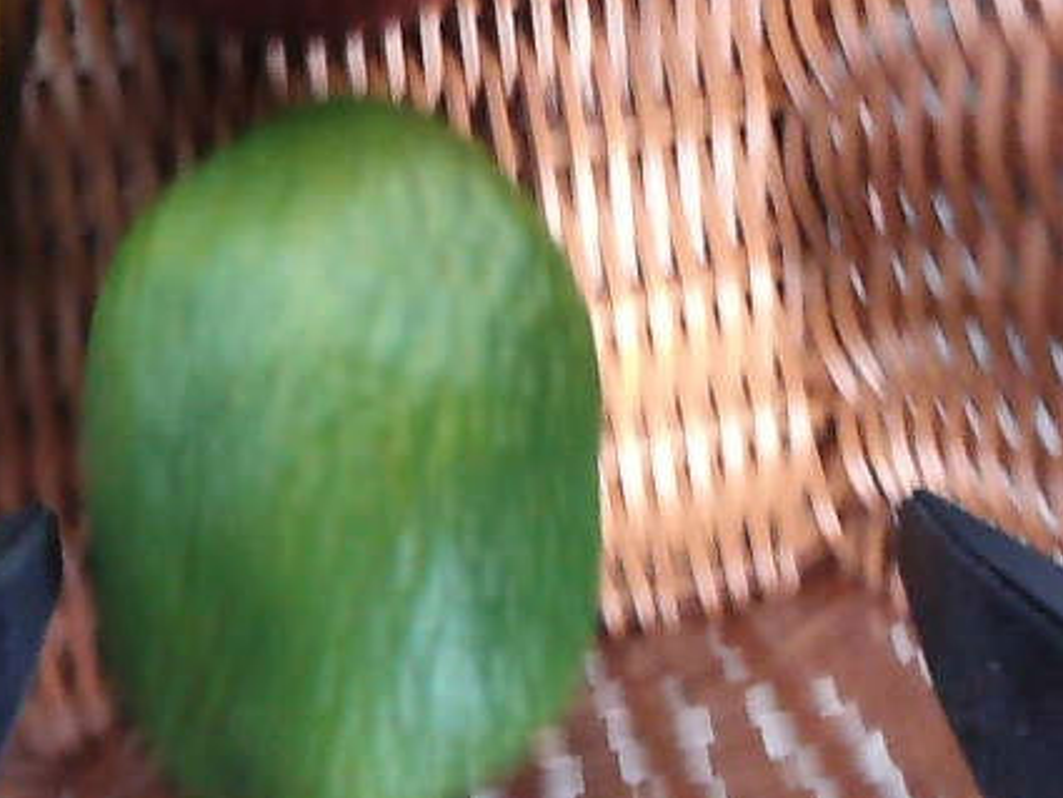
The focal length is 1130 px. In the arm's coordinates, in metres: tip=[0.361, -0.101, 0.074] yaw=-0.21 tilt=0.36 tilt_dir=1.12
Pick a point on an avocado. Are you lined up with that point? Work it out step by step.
Avocado: pixel (341, 469)
Going straight down, the gripper lands at: (492, 528)
Error right in the picture: about -0.015 m
Error up in the picture: about 0.009 m
Picture right, in the arm's axes = (cos(yaw), sin(yaw)) = (cos(-0.21), sin(-0.21)) = (0.978, -0.208)
Picture up, in the arm's axes = (-sin(yaw), cos(yaw)) = (0.208, 0.978)
Move = error right * picture right + error up * picture up = -0.015 * (0.978, -0.208) + 0.009 * (0.208, 0.978) = (-0.013, 0.012) m
Goal = tip + move = (0.361, -0.101) + (-0.013, 0.012) = (0.348, -0.089) m
Distance to move = sqrt((-0.013)^2 + 0.012^2) = 0.018 m
Lined up (within 0.02 m)? 0.018 < 0.02, so yes
